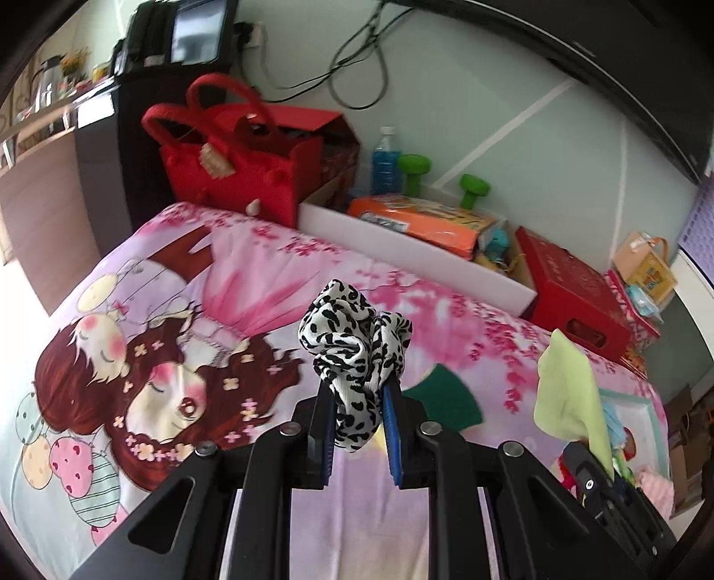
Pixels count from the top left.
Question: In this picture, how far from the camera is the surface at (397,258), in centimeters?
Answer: 42.0

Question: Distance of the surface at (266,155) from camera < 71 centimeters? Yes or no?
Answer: Yes.

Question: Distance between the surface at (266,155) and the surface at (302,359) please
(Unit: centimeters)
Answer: 29.1

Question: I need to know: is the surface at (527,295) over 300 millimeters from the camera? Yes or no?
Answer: Yes.

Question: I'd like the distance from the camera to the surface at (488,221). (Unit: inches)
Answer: 17.7

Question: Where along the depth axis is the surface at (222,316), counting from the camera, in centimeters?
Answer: 27.4

